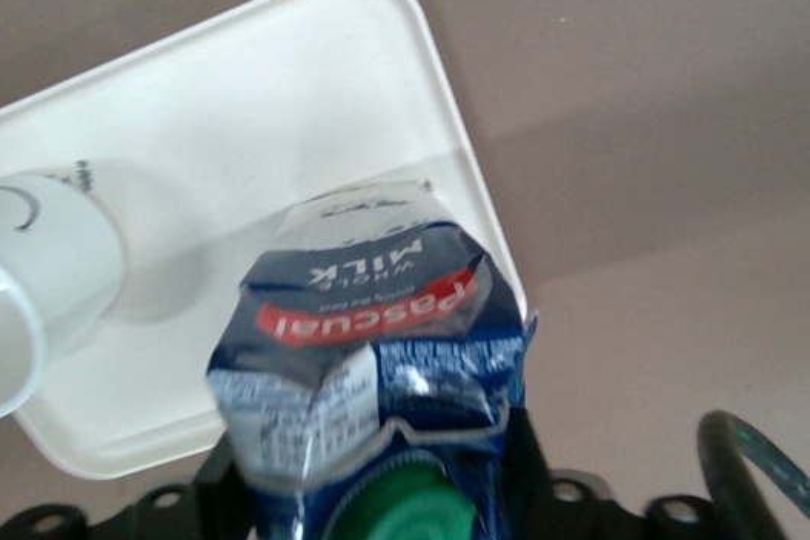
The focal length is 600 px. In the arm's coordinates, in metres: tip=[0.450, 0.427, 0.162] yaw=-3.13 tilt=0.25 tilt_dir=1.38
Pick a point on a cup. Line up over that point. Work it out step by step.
Cup: pixel (25, 262)
Going straight down, the gripper lands at: (411, 219)
Offset right in the picture ≈ -0.157 m
Offset up in the picture ≈ 0.011 m (as if seen from straight overhead; perspective puts the point's pixel below the landing spot)
Picture right, in the arm's axes = (cos(yaw), sin(yaw)) = (cos(-3.13), sin(-3.13)) = (-1.000, -0.012)
Picture up, in the arm's axes = (-sin(yaw), cos(yaw)) = (0.012, -1.000)
Move = offset right * picture right + offset up * picture up = -0.157 * (-1.000, -0.012) + 0.011 * (0.012, -1.000) = (0.157, -0.009) m
Goal = tip + move = (0.450, 0.427) + (0.157, -0.009) = (0.607, 0.418) m
Distance to move = sqrt(0.157^2 + (-0.009)^2) = 0.157 m
Lined up to begin with (within 0.02 m)? 0.157 >= 0.02, so no
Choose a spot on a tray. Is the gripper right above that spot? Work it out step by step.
Tray: pixel (309, 90)
Going straight down, the gripper lands at: (411, 219)
Offset right in the picture ≈ -0.048 m
Offset up in the picture ≈ 0.070 m
Picture right, in the arm's axes = (cos(yaw), sin(yaw)) = (cos(-3.13), sin(-3.13)) = (-1.000, -0.012)
Picture up, in the arm's axes = (-sin(yaw), cos(yaw)) = (0.012, -1.000)
Move = offset right * picture right + offset up * picture up = -0.048 * (-1.000, -0.012) + 0.070 * (0.012, -1.000) = (0.049, -0.069) m
Goal = tip + move = (0.450, 0.427) + (0.049, -0.069) = (0.499, 0.358) m
Distance to move = sqrt(0.049^2 + (-0.069)^2) = 0.085 m
Lined up (within 0.02 m)? 0.085 >= 0.02, so no
